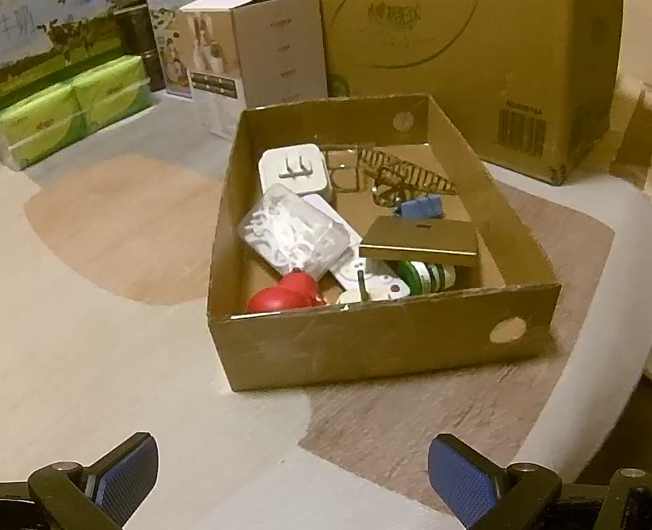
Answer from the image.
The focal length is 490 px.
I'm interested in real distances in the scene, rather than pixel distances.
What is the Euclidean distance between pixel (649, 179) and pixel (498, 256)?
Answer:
29.2 centimetres
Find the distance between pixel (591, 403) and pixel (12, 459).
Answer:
39.4 centimetres
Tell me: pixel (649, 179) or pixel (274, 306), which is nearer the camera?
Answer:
pixel (274, 306)
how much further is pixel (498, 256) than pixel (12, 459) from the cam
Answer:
11.0 centimetres
